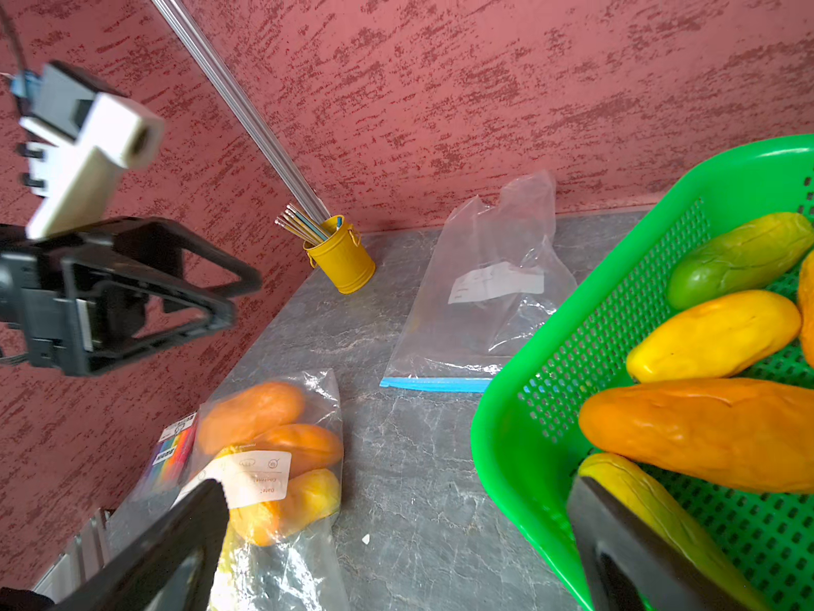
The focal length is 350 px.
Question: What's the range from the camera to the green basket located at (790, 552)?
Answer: 21.0 cm

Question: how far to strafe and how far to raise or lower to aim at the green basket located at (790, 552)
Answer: right: 23.7 cm, then down: 13.2 cm

